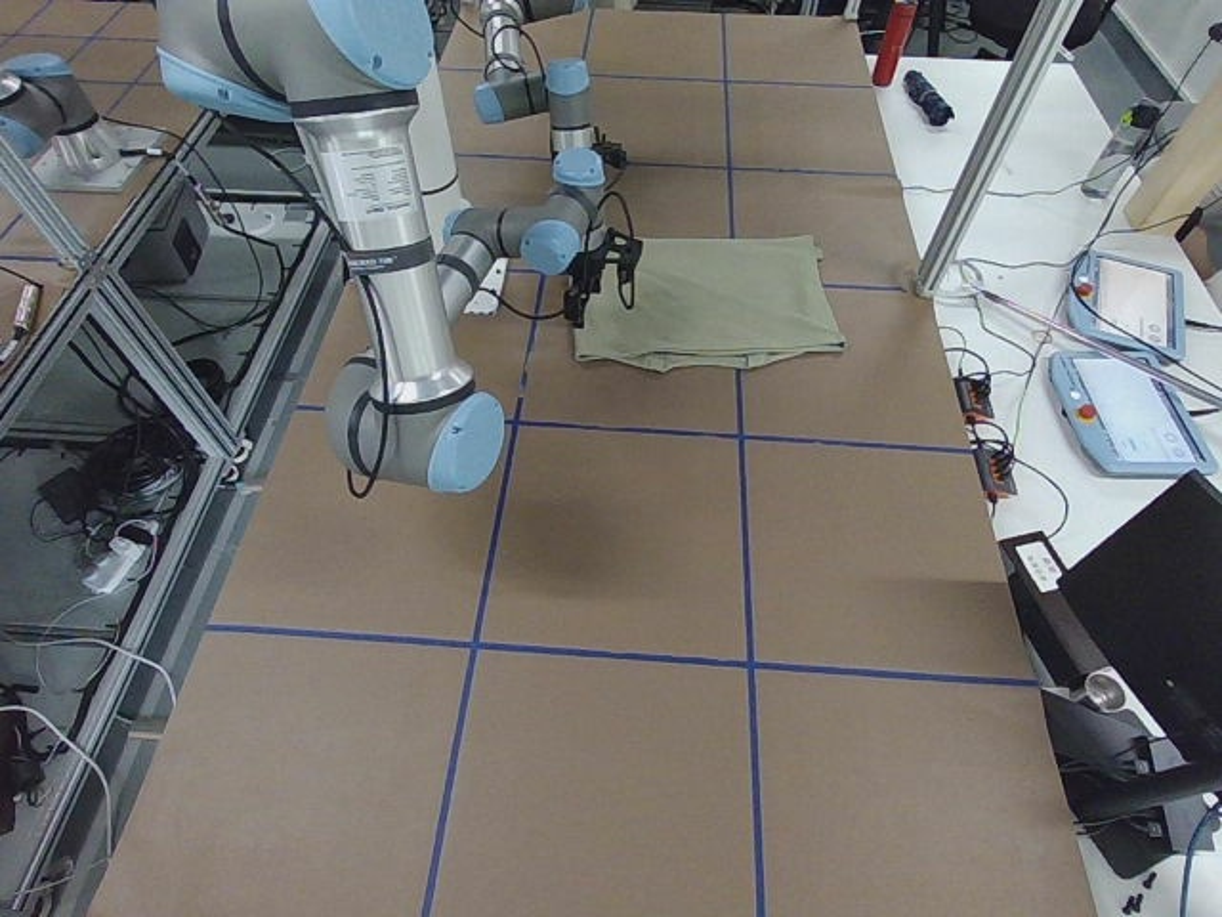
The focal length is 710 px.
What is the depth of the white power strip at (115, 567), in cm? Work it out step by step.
Edges: (98, 592), (132, 542)
True size ≈ 16.3 cm
Size in pixels = √((132 − 98)² + (592 − 542)²) = 60 px
Depth = focal length × true size / size in pixels = 710 × 16.3 / 60 = 192.9 cm
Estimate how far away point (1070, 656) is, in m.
1.06
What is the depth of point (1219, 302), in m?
1.60
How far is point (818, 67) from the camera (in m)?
1.98
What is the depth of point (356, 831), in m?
0.89
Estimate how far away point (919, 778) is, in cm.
92.1
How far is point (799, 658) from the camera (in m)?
1.01
